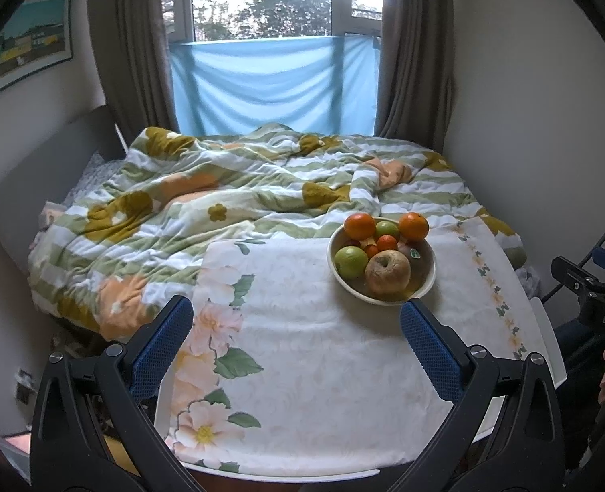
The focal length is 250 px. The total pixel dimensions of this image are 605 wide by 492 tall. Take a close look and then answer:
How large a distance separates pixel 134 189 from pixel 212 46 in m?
0.989

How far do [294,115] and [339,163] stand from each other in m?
0.628

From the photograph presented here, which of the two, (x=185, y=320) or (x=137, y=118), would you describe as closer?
(x=185, y=320)

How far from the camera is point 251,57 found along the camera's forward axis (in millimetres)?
1124

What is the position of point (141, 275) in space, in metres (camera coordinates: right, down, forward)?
(-0.497, 0.101, 0.644)

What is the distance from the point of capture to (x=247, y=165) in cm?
95.4

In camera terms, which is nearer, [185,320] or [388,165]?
[185,320]

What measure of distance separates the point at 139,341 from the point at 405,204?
950mm

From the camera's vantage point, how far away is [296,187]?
85.9 centimetres

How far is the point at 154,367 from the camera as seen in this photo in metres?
0.072

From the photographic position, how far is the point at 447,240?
1.572 ft

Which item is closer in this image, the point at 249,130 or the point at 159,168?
the point at 159,168

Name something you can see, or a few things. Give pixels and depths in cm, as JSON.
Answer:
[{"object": "brownish yellow apple", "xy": [388, 272], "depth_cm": 34.1}, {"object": "floral white cloth", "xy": [319, 363], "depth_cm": 31.8}, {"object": "blue cloth", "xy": [275, 91], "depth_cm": 129.4}, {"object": "green apple", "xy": [351, 260], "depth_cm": 38.1}, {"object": "cream bowl", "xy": [427, 284], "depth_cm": 37.1}]

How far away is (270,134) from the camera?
120.0 cm

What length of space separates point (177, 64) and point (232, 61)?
14.44 inches

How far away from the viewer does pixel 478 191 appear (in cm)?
102.2

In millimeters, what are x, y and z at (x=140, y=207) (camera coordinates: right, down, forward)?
(-637, -140, 812)

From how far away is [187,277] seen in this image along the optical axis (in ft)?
2.045
